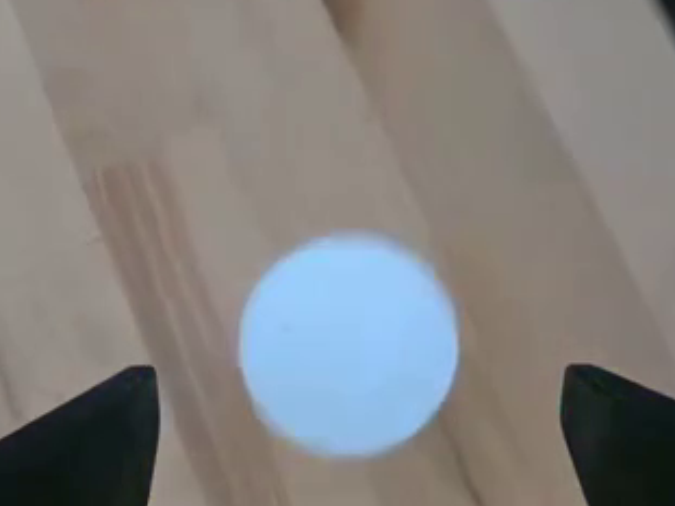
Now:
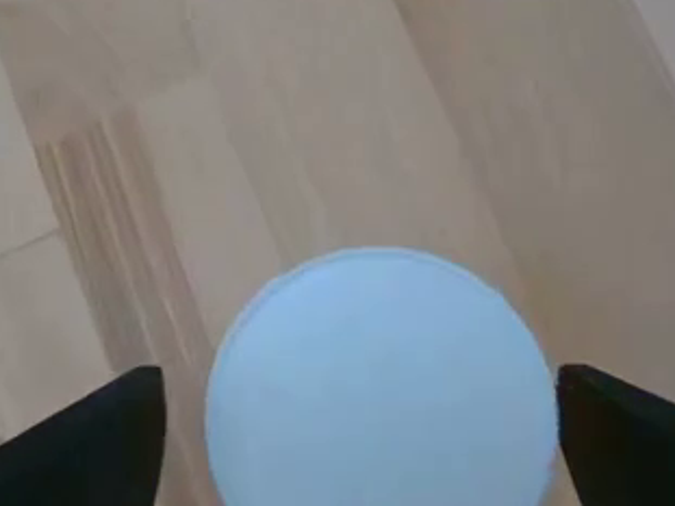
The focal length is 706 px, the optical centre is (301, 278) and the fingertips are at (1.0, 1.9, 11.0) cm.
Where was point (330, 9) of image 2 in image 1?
[307, 75]
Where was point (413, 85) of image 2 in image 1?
[368, 130]
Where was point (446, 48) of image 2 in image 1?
[392, 103]
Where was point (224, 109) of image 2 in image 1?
[226, 148]
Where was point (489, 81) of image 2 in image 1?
[422, 126]
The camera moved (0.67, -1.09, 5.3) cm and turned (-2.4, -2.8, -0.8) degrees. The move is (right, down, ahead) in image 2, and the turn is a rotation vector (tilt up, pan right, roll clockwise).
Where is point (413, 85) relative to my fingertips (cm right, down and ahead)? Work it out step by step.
In image 1: (368, 130)
Lens distortion: small, but the point shifts too little to triangulate reliably
Depth by eye ≈ 15.6 cm
Right of the camera = (x - centre x) × depth / focal length = (413 - 301) × 15.6 / 706 = 2.5 cm
Down from the camera = (y - centre y) × depth / focal length = (85 - 278) × 15.6 / 706 = -4.3 cm
Offset = (right, down, depth) - fingertips = (2.5, -4.3, 15.6) - (1.0, 1.9, 11.0) = (1.5, -6.2, 4.6) cm
Is that point where the fingertips would close? no
